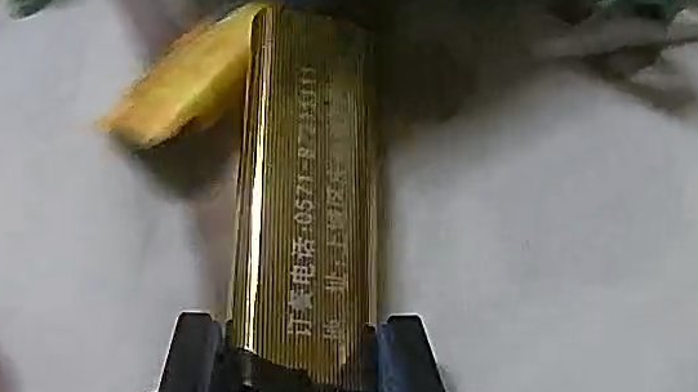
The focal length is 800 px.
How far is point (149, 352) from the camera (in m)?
0.130
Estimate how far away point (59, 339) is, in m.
0.133
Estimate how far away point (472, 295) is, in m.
0.130
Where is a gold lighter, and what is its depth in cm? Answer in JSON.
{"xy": [303, 294], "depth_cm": 12.3}
